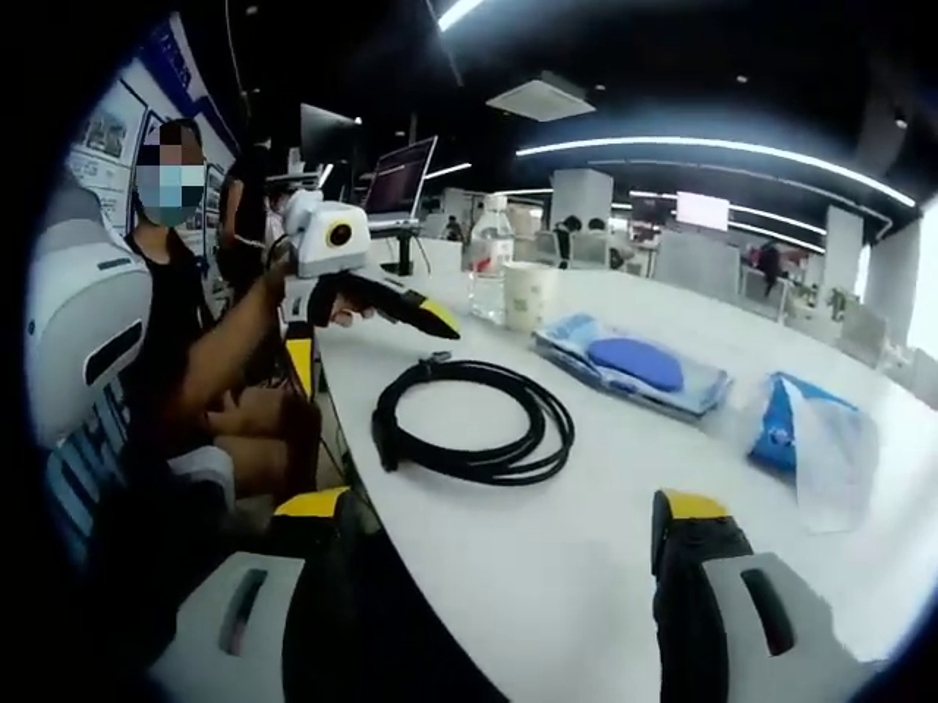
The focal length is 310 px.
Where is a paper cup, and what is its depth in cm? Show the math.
Location: (529, 281)
Edges: (504, 296), (553, 296)
Span in the image = 553 - 504 = 49 px
Real span ≈ 6.0 cm
Depth = focal length · real span / span in the image = 310 · 6.0 / 49 = 38.0 cm
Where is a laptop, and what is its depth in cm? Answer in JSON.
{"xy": [392, 201], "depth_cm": 77.8}
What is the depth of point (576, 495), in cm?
15.8
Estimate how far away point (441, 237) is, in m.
2.690
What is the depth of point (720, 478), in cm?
16.1
